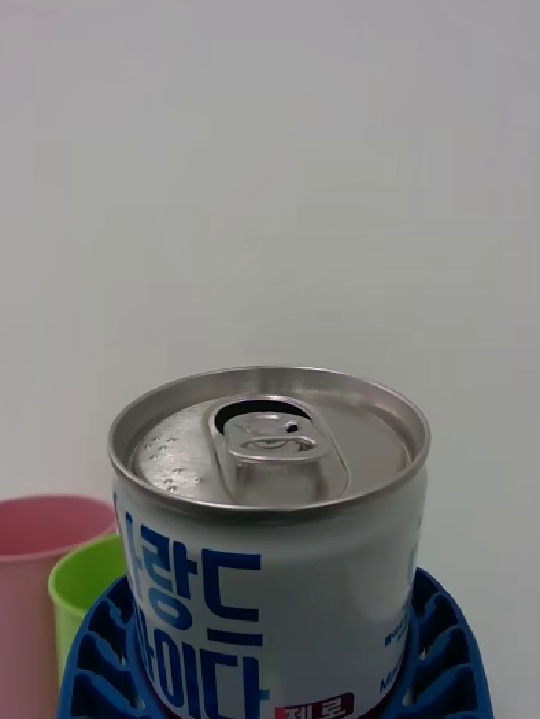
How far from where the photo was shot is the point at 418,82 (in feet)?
1.695

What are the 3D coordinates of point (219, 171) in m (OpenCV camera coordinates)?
(-0.053, -0.197, 0.581)

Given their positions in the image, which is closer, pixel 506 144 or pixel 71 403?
pixel 506 144

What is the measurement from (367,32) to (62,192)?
0.375 m

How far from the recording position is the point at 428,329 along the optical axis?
0.514 meters

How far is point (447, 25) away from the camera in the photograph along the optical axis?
50.8 cm

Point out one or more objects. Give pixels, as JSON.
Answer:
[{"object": "can", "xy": [273, 556]}]

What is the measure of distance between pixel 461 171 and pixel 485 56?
10.2cm

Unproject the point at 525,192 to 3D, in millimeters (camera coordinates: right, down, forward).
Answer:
(228, -149, 487)

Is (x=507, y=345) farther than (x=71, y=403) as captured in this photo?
No

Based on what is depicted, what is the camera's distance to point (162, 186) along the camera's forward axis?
1.978 ft

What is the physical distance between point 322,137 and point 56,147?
1.044 feet

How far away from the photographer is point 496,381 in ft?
1.622

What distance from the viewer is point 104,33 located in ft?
2.025

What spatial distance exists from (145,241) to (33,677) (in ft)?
1.462

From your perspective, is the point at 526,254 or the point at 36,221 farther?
the point at 36,221

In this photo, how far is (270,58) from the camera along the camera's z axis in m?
0.561

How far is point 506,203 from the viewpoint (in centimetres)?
49.3
